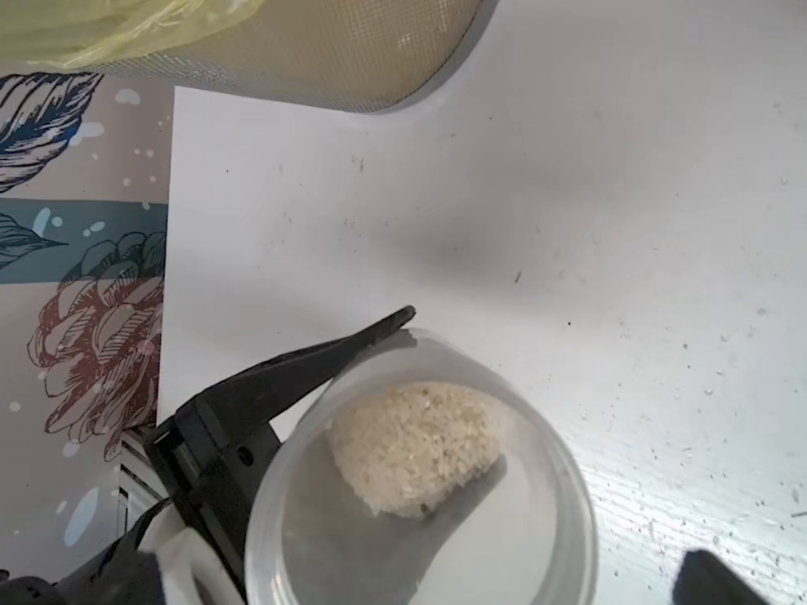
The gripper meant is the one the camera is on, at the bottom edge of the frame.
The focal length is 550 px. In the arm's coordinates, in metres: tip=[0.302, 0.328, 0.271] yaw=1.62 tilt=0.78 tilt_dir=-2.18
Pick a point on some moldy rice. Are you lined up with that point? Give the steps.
Moldy rice: at (417, 455)
Going straight down, the gripper lands at: (717, 363)
Gap right in the picture ~ -0.062 m
Gap up in the picture ~ -0.013 m
Picture right, in the arm's axes = (cos(yaw), sin(yaw)) = (cos(1.62), sin(1.62)) = (-0.049, 0.999)
Picture up, in the arm's axes = (-sin(yaw), cos(yaw)) = (-0.999, -0.049)
Move = gap right * picture right + gap up * picture up = -0.062 * (-0.049, 0.999) + (-0.013) * (-0.999, -0.049) = (0.016, -0.061) m
Goal = tip + move = (0.302, 0.328) + (0.016, -0.061) = (0.318, 0.267) m
Distance to move = sqrt(0.016**2 + (-0.061)**2) = 0.063 m
Lined up (within 0.02 m)? 0.063 >= 0.02, so no
